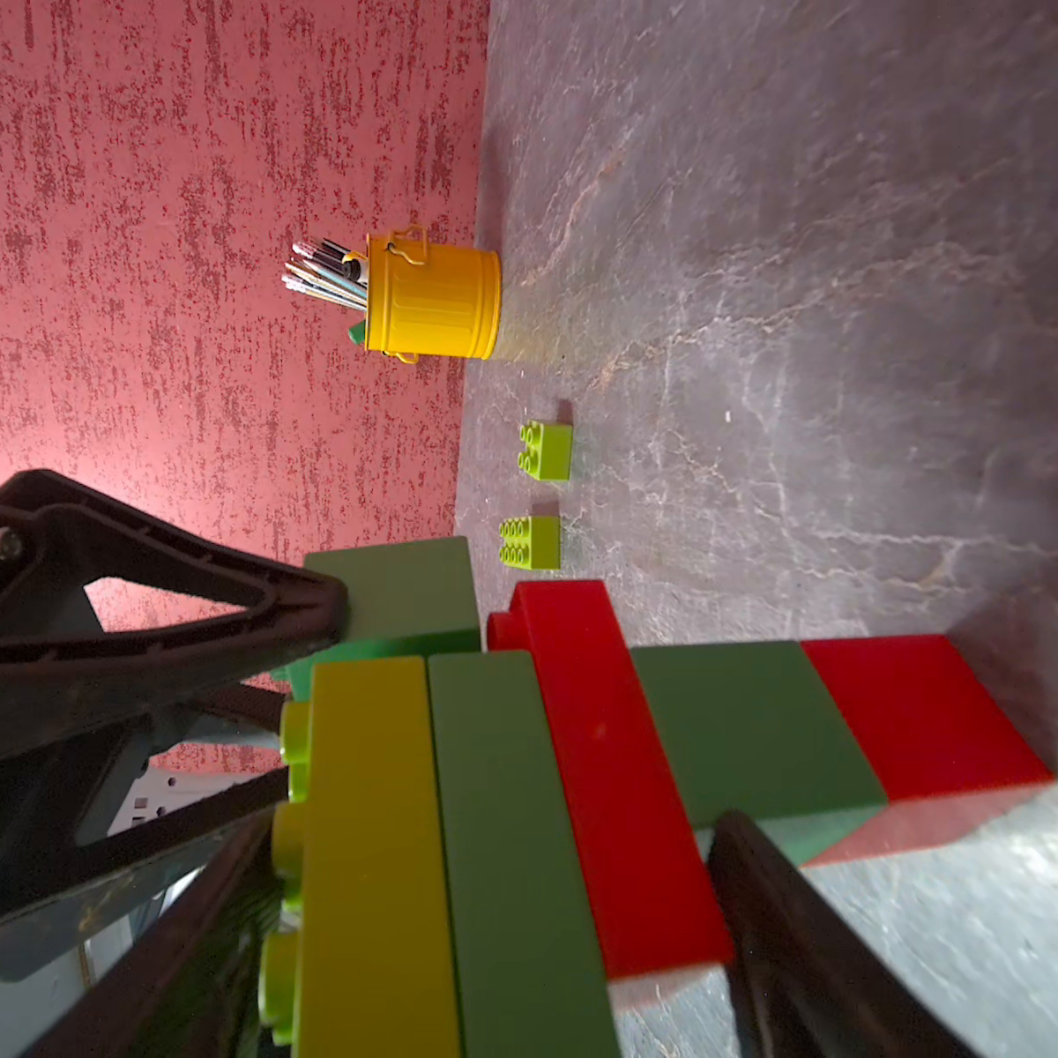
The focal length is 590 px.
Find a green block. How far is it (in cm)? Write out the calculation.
Pixel: (525, 942)
Opposite edges: (446, 864), (575, 851)
Size in pixels = √((575 - 446)² + (864 - 851)²) = 130 px
Real size ≈ 1.9 cm
Depth = focal length · real size / size in pixels = 590 · 1.9 / 130 = 8.6 cm
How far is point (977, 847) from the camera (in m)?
0.125
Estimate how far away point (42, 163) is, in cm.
60.3
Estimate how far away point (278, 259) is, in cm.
67.5
